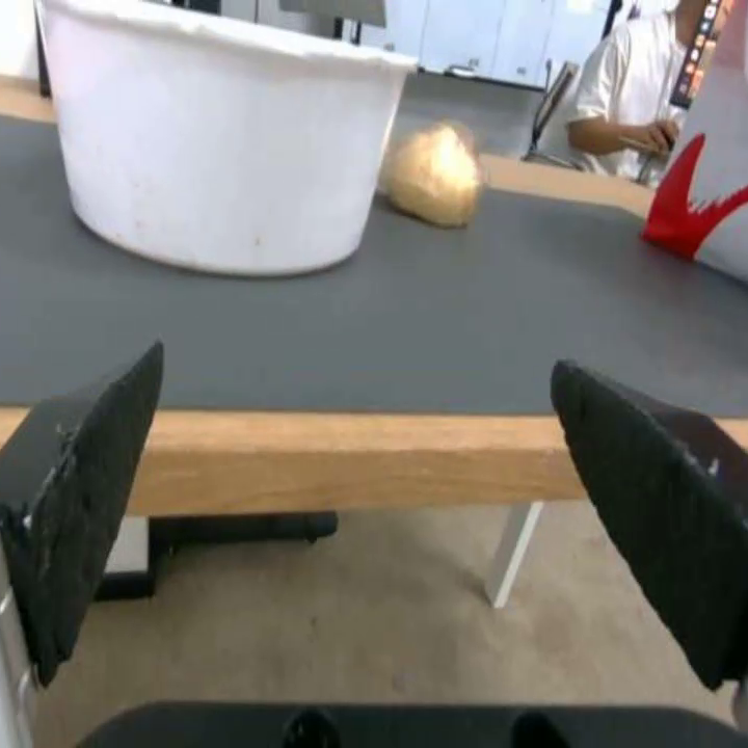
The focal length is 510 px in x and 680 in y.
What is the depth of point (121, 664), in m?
0.97
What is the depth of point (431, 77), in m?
2.98
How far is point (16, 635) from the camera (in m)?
0.07
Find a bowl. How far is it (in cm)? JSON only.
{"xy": [223, 155], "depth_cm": 25.2}
